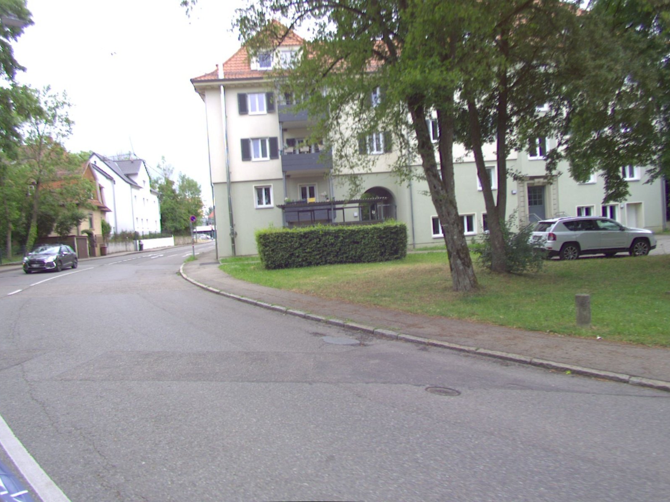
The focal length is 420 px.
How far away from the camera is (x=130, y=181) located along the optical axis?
188 feet

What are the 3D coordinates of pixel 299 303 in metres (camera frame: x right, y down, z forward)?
(-0.92, 1.31, 10.67)

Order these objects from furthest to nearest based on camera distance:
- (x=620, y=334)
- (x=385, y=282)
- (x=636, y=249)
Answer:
(x=636, y=249) > (x=385, y=282) > (x=620, y=334)

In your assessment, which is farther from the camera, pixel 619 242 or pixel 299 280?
pixel 619 242

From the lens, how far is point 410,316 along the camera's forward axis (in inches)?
335

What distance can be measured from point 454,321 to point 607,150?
1137 centimetres

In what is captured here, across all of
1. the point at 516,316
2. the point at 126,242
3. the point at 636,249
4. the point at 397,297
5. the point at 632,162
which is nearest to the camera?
the point at 516,316

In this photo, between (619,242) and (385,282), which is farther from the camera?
(619,242)

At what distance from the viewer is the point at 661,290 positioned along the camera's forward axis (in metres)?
9.62

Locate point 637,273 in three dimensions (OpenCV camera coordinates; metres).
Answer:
(8.33, 0.61, 11.94)

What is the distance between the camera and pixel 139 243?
173 ft

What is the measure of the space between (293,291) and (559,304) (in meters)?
6.80

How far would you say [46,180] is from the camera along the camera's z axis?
34.0 meters

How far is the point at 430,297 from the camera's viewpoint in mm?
10449

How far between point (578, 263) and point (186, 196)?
70324 millimetres

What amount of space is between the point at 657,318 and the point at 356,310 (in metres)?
5.28

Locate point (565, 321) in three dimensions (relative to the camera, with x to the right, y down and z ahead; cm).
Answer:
(397, 117, 739)

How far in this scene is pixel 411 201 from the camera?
2574 centimetres

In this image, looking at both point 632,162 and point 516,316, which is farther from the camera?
point 632,162

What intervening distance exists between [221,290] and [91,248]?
113 feet

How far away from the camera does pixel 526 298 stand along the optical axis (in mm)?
9673

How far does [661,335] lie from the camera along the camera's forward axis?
613 centimetres

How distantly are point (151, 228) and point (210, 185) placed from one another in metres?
40.0
